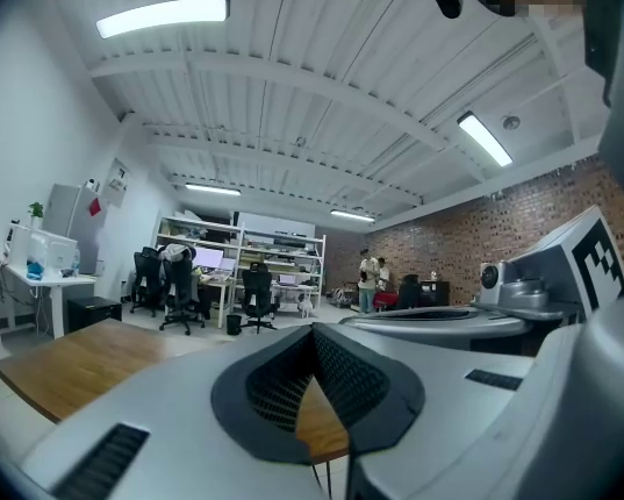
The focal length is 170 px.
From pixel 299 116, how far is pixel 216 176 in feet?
7.863

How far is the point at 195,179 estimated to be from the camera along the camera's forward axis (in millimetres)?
3470

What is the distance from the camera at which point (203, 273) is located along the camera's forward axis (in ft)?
9.640

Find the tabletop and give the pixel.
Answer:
(65, 365)

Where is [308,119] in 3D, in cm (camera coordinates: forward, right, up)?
(181.9, -4.6, 160.7)

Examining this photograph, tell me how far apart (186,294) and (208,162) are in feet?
8.024

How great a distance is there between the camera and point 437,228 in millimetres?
3023

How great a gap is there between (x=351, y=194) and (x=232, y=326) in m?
3.470

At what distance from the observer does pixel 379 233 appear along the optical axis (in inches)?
184.99

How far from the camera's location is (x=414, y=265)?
11.431ft

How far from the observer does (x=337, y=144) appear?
7.361 feet

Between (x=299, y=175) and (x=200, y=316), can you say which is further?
(x=299, y=175)

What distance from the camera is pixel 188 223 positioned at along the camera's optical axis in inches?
138.10

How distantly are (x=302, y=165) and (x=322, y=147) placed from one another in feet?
1.618

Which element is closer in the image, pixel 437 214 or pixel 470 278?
pixel 470 278

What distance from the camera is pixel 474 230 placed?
2.307 meters

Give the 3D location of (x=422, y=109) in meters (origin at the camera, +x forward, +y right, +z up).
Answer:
(1.404, 1.246, 1.542)

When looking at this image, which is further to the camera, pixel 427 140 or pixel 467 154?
pixel 467 154
